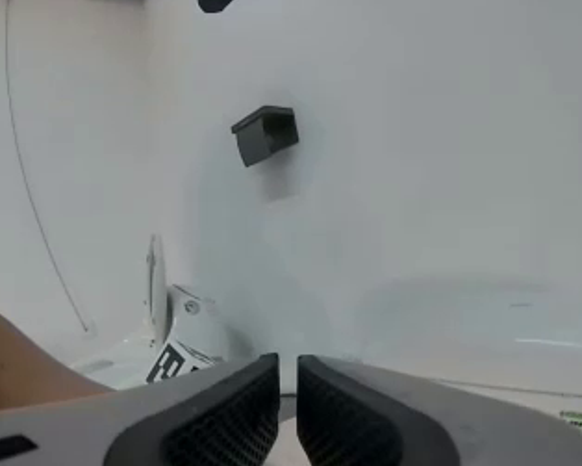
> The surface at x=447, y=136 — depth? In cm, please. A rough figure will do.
51 centimeters
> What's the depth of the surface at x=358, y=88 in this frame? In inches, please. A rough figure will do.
25 inches
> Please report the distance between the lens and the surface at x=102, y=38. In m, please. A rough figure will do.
1.45 meters
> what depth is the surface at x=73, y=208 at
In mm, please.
1386 millimeters
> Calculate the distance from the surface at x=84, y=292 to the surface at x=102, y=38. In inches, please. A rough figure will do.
67 inches
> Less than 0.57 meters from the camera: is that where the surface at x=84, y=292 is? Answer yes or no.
no
